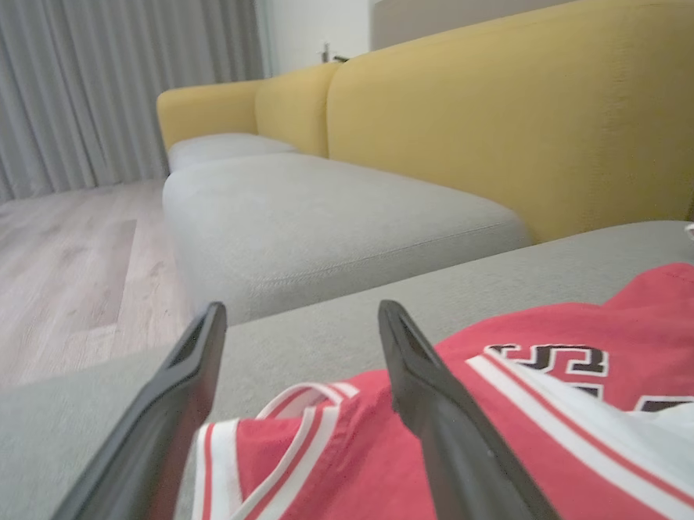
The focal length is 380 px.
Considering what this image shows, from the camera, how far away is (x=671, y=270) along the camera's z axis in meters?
0.33

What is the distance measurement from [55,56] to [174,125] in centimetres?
119.1

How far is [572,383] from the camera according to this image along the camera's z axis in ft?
0.67

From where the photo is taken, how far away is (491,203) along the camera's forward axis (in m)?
0.78

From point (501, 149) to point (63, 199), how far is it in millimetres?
3010

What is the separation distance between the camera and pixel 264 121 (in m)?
2.37

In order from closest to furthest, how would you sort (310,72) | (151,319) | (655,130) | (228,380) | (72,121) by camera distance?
1. (228,380)
2. (655,130)
3. (151,319)
4. (310,72)
5. (72,121)

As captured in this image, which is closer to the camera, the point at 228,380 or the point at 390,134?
the point at 228,380

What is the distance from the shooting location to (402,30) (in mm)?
1552

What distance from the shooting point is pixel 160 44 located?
2.90 meters

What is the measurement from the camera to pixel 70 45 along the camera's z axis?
8.630 ft

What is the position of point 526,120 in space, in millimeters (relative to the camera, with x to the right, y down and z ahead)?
(322, -253, 747)

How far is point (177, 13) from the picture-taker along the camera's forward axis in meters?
2.89

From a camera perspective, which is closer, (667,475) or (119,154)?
(667,475)

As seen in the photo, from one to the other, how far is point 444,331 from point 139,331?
3.135ft

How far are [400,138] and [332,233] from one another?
0.62 m

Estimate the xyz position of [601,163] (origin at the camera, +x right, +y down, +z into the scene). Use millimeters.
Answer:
(406, -155, 666)

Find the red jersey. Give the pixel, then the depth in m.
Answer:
(581,423), 0.147 m
